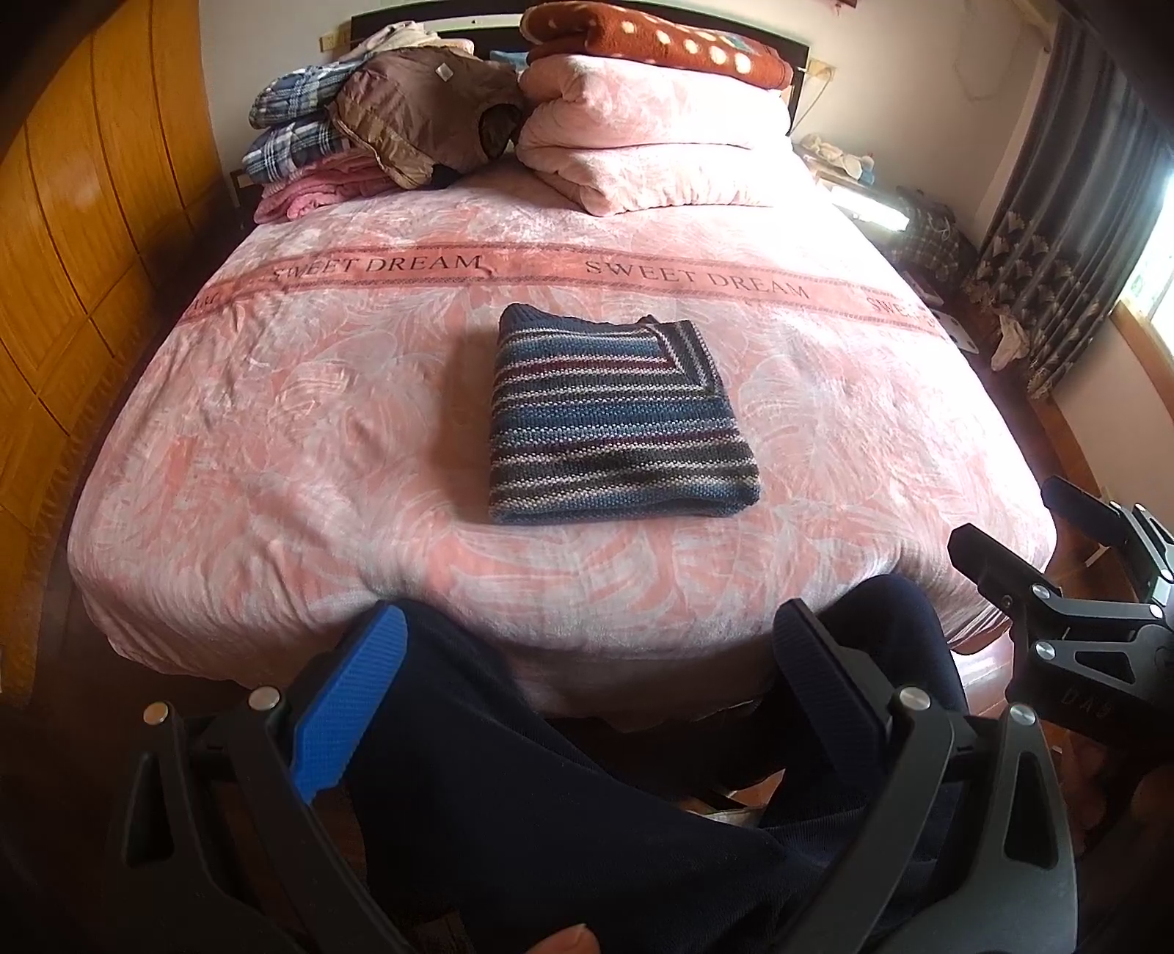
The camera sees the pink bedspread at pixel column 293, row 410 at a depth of 46.8 centimeters.
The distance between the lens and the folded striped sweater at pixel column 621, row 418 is 43.0 centimeters.
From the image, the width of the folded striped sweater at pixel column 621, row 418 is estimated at 24.3 centimeters.
